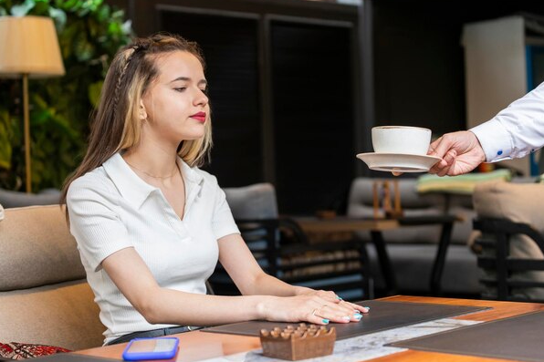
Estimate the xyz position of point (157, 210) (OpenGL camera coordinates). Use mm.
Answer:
(-287, -73, -2371)

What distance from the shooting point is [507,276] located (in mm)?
3895

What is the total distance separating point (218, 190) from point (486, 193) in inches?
69.1

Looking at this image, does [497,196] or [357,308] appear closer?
[357,308]

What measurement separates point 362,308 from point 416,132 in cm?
38

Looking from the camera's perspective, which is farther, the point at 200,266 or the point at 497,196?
the point at 497,196

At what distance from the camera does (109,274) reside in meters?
2.16

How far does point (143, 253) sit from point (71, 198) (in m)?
0.22

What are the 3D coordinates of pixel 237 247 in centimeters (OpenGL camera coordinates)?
(-9, -18, -254)

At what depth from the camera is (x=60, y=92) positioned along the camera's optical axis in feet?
22.0

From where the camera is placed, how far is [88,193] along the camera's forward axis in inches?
89.5

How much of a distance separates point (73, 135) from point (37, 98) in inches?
13.7

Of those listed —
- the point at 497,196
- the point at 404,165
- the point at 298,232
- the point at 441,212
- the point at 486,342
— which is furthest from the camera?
the point at 441,212

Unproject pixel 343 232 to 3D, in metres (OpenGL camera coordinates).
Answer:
(0.59, -0.42, -7.83)

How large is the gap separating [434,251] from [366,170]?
210cm

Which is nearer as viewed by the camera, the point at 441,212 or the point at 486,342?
the point at 486,342

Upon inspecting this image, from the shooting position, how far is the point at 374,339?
64.6 inches

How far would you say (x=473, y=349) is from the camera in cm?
151

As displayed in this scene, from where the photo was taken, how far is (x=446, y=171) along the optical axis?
2.39 meters

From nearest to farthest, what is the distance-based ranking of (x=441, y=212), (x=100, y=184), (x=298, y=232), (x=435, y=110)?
(x=100, y=184) < (x=298, y=232) < (x=441, y=212) < (x=435, y=110)

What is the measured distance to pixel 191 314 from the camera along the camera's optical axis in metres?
2.10

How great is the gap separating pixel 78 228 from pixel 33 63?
3.69 meters

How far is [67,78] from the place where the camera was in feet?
22.1
